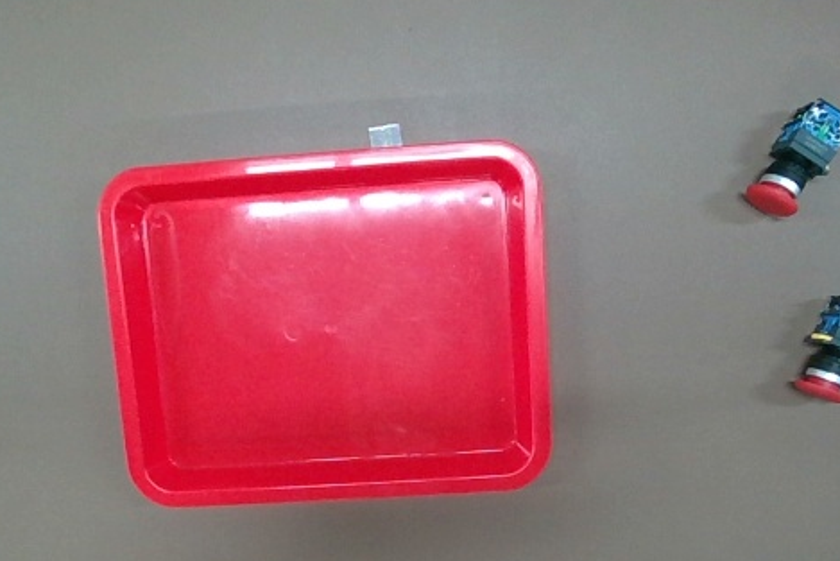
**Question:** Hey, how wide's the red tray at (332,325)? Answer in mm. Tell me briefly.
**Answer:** Around 335 mm, I'd say.

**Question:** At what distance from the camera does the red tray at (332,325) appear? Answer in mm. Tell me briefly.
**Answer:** Roughly 560 mm.

